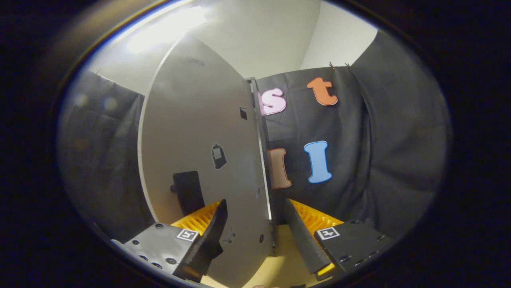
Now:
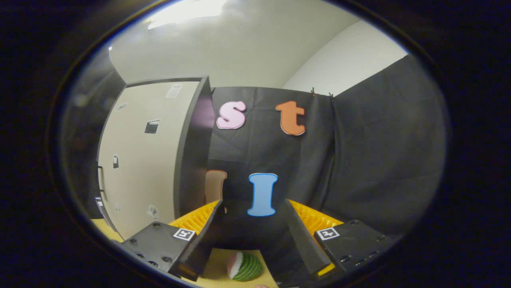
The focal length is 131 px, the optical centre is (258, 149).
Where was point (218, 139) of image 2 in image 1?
[270, 123]
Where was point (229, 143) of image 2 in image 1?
[281, 123]
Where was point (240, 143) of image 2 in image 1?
[290, 120]
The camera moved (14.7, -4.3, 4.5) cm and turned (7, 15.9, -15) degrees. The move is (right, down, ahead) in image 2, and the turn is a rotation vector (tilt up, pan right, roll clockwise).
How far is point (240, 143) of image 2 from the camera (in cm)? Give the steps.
In image 1: (290, 120)
Lens distortion: too large to triangulate
Depth: about 93.1 cm
